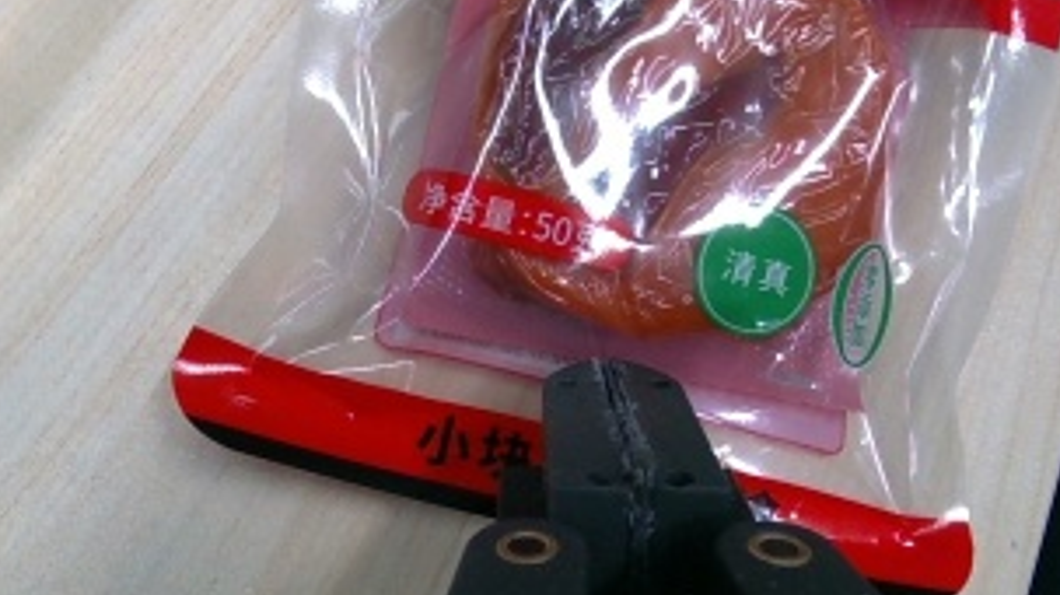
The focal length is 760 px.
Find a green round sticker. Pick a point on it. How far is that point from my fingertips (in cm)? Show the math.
Where the fingertips would meet: at (603, 429), depth ≈ 11.4 cm
Green round sticker: at (757, 260), depth ≈ 10.1 cm
Ahead = object depth − fingertip depth = 10.1 − 11.4 = -1.3 cm
Right of the fingertips ≈ 2.0 cm
Down from the fingertips ≈ -2.3 cm
Straight-line distance = √(ahead² + right² + down²) = √((-1.3)² + 2.0² + (-2.3)²) = 3.3 cm
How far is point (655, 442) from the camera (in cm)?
8.2
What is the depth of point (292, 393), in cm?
10.4
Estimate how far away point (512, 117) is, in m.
0.101
